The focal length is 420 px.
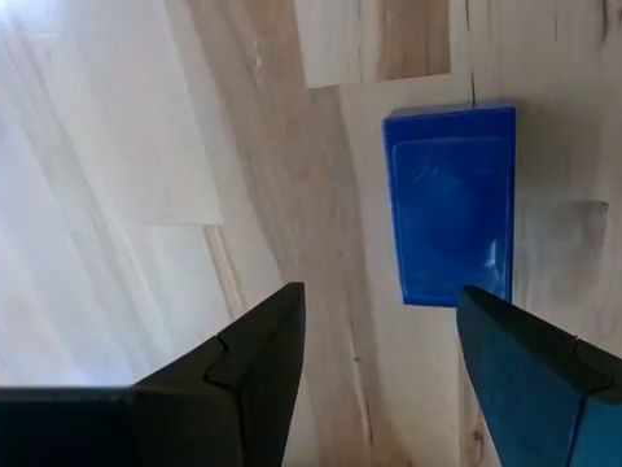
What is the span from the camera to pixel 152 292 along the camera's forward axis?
8.01 inches

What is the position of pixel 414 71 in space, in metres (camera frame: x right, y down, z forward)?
(0.029, -0.046, 0.118)

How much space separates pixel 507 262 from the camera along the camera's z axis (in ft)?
0.376

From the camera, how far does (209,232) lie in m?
0.173

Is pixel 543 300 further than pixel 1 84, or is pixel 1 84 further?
pixel 1 84

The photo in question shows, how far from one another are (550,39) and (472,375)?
8.6 cm

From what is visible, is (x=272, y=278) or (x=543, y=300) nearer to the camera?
(x=543, y=300)

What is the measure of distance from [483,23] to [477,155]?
0.114 ft

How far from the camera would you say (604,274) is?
122mm

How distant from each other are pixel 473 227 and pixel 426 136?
0.028 metres

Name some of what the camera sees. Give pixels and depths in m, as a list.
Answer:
- blue block (450, 205): 0.113 m

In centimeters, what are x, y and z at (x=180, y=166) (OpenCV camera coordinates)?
(-4.9, -2.5, 16.3)

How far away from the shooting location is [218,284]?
0.608 ft

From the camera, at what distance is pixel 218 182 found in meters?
0.161

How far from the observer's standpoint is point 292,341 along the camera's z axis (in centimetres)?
8.8

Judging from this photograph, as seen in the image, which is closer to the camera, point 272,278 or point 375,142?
point 375,142

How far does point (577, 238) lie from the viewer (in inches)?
4.76

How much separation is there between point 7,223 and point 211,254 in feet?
0.388
